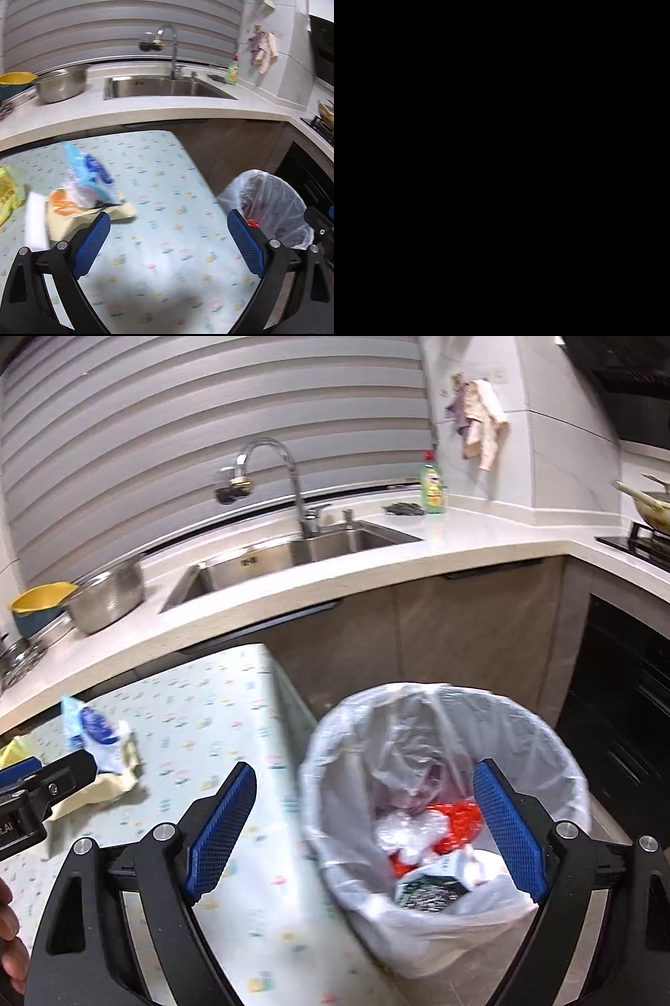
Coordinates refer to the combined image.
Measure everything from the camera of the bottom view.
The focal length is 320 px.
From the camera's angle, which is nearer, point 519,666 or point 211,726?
point 211,726

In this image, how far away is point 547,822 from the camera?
0.068 meters

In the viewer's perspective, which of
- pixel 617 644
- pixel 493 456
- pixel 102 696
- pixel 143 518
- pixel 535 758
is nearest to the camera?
pixel 535 758

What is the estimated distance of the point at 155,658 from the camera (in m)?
0.496

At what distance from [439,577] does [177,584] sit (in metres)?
0.636

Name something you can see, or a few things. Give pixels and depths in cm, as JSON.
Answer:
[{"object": "lined trash bin", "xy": [559, 749], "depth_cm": 23.7}]

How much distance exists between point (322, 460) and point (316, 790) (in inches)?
41.62

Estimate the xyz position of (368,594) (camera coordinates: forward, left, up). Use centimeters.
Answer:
(56.1, -6.0, 13.8)

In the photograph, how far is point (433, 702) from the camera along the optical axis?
328 mm

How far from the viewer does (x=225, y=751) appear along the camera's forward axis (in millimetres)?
319

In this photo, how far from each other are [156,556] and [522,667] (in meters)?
1.203

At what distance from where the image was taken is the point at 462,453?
2.541 ft

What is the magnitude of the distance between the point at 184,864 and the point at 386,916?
0.517 feet

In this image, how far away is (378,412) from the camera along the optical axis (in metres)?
0.851

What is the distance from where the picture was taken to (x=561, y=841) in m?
0.058

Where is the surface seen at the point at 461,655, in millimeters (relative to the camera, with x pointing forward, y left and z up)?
(703, -292, 38)

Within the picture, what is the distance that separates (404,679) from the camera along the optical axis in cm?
69.2

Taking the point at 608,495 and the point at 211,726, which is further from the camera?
the point at 608,495
